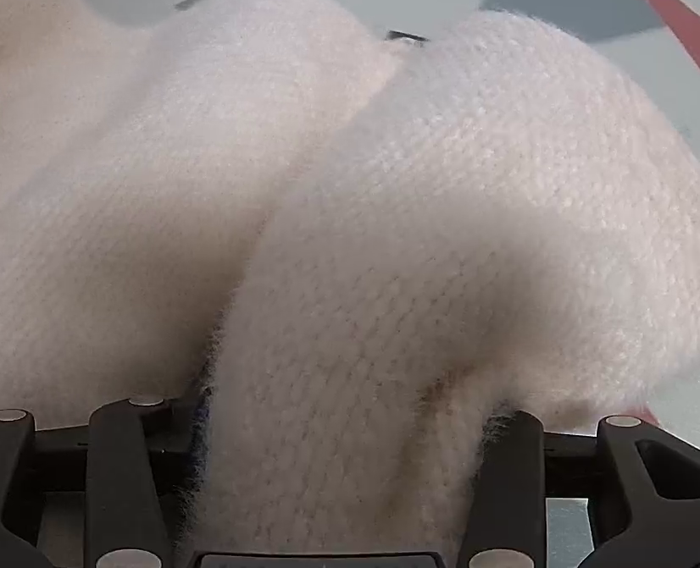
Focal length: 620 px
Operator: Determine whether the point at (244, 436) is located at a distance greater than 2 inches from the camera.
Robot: yep
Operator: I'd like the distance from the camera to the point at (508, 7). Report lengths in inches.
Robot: The point at (508, 7) sits about 12 inches away.
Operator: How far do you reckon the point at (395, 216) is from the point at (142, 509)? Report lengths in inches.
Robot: Roughly 2 inches.
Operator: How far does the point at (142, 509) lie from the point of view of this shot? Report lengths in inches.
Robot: It's roughly 3 inches from the lens.
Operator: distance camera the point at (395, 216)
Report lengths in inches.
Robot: Maybe 4 inches.
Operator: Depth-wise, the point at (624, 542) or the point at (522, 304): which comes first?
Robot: The point at (624, 542) is closer.
